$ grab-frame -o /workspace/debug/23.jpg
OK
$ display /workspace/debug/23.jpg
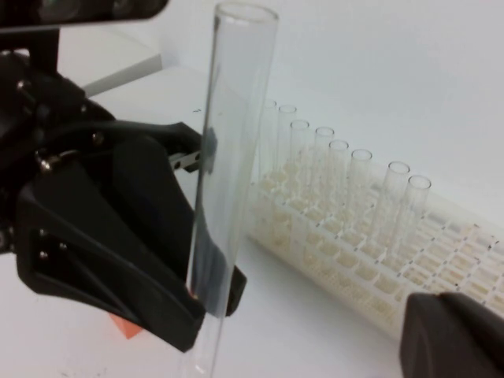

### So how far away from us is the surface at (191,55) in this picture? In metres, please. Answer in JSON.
{"answer_m": 0.729}

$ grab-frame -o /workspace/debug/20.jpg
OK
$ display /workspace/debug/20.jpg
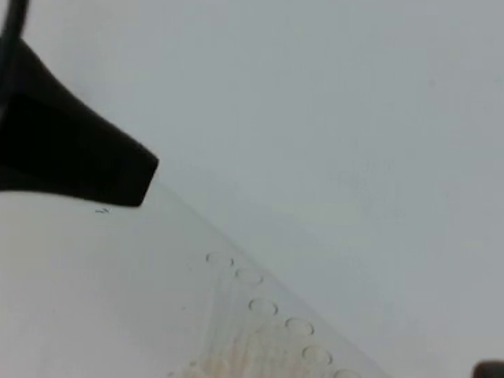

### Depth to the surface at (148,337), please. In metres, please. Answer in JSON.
{"answer_m": 0.590}

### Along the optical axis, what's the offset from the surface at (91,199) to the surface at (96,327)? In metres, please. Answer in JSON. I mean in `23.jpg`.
{"answer_m": 0.241}

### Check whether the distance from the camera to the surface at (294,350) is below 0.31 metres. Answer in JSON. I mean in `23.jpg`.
{"answer": false}

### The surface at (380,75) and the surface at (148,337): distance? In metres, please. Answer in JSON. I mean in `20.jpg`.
{"answer_m": 0.244}

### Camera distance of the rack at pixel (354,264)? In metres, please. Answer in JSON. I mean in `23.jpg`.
{"answer_m": 0.398}

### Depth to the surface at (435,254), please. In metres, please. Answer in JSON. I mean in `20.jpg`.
{"answer_m": 0.573}

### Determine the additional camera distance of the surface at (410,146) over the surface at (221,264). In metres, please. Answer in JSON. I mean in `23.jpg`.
{"answer_m": 0.392}

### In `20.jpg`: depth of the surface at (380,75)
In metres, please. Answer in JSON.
{"answer_m": 0.565}

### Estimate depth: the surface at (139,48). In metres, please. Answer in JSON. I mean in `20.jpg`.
{"answer_m": 0.722}

